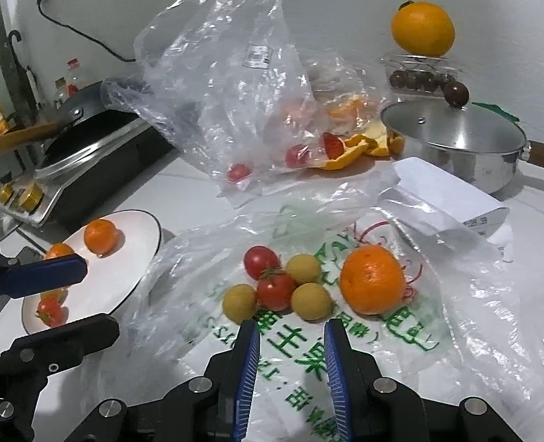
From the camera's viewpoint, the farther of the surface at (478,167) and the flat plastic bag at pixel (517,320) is the surface at (478,167).
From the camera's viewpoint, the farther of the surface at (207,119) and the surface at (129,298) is the surface at (207,119).
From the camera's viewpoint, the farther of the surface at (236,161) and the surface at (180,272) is the surface at (236,161).
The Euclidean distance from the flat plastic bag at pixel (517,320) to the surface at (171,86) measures 39.8 cm.
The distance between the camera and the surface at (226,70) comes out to 32.4 cm.
